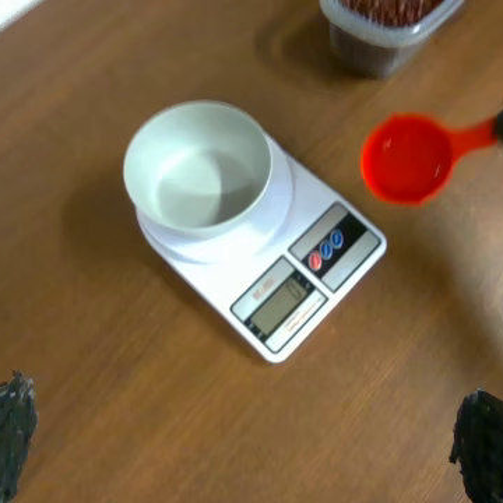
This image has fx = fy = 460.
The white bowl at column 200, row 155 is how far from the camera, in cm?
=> approx. 41 centimeters
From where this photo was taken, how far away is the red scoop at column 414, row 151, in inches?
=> approx. 12 inches
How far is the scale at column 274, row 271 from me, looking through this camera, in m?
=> approx. 0.39 meters
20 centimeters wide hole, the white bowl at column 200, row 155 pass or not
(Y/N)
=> Y
